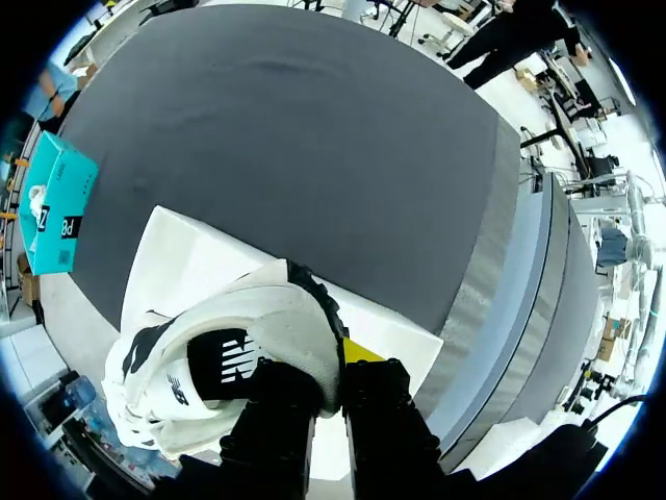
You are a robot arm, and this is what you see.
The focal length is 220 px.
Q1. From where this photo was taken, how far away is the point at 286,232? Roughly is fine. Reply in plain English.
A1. 13 inches.

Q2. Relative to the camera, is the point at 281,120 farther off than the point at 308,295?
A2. Yes.

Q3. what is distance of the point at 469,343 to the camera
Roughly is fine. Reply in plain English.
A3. 16 inches or so.

